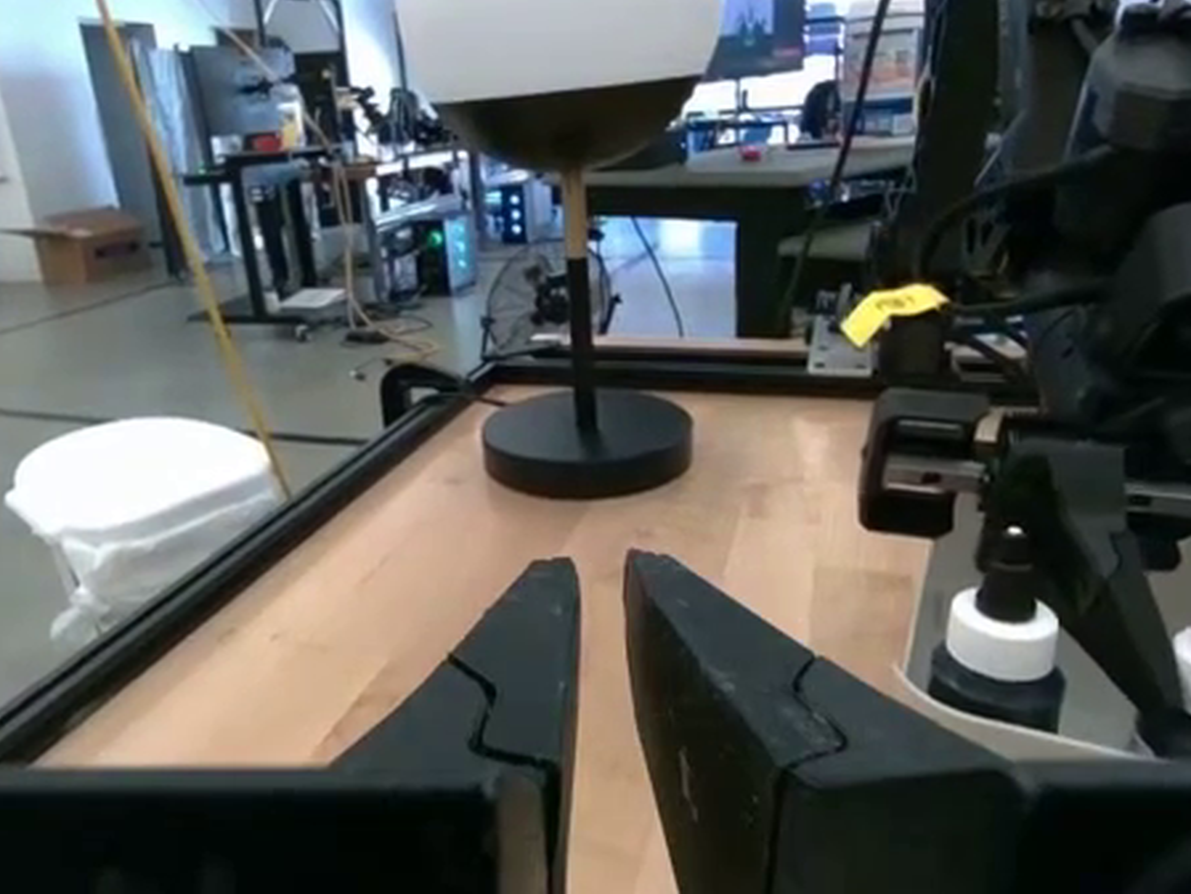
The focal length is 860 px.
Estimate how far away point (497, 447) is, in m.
0.61
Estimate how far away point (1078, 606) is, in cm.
25.1
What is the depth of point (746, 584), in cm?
46.3
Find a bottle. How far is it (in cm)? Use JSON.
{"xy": [998, 680], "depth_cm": 26.9}
